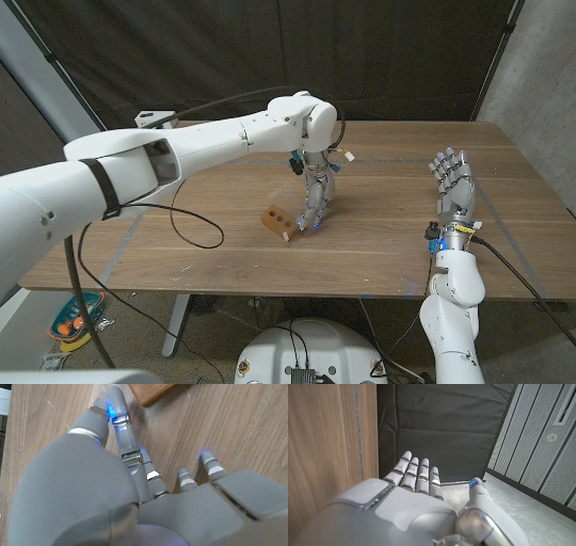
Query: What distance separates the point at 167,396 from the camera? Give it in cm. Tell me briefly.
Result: About 18.8 centimeters.
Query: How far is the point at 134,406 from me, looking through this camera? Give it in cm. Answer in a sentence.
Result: It's about 19.4 centimeters away.
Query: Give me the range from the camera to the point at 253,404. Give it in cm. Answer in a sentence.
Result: I'd say 18.3 centimeters.
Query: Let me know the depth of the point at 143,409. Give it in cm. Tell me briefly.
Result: Maybe 19.4 centimeters.
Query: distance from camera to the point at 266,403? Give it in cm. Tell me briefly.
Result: Maybe 18.2 centimeters.
